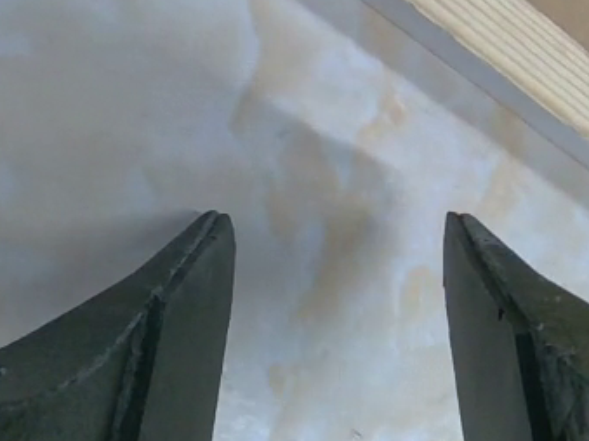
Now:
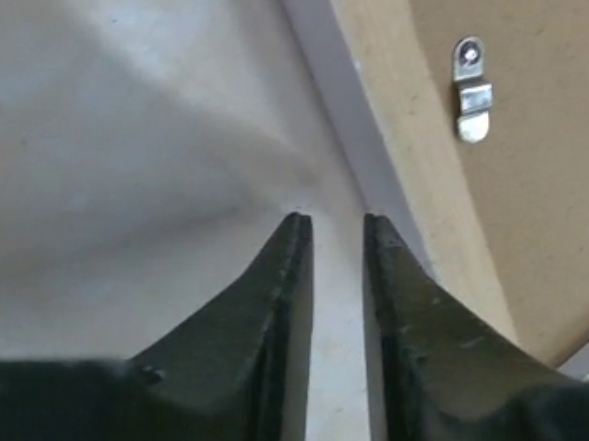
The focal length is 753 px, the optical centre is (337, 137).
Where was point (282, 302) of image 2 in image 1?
on the gripper
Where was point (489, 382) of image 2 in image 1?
on the gripper
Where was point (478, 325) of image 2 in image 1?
on the gripper
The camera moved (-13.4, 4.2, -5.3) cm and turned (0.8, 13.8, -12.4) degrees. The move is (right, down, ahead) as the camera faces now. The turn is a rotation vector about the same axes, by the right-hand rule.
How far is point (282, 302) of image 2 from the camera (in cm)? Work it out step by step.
Same point in image 1: it moves with the camera, so can't triangulate
Estimated depth ≈ 9.9 cm
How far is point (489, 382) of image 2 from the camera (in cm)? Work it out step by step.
Same point in image 1: it moves with the camera, so can't triangulate
Estimated depth ≈ 7.1 cm
